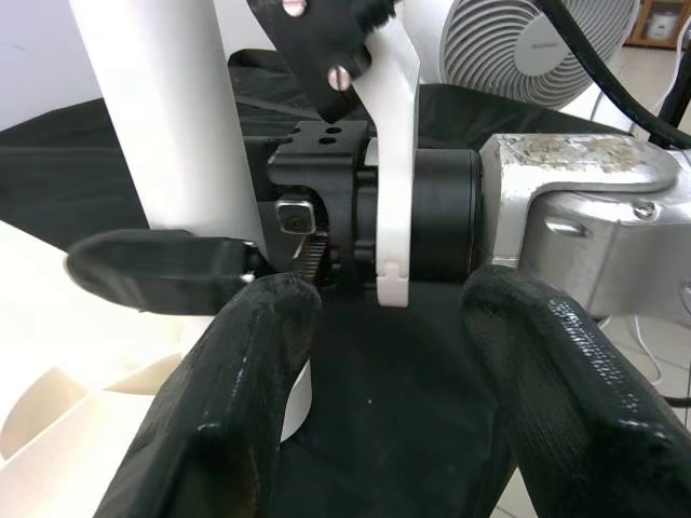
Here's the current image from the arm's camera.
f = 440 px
For this image, determine the depth of the surface at 651,288.
Answer: 122 mm
For this image, determine the depth of the surface at 199,153.
Answer: 120 mm
For this image, determine the depth of the surface at 418,234.
Answer: 131 mm
For this image, determine the depth of the surface at 147,206.
Answer: 130 mm
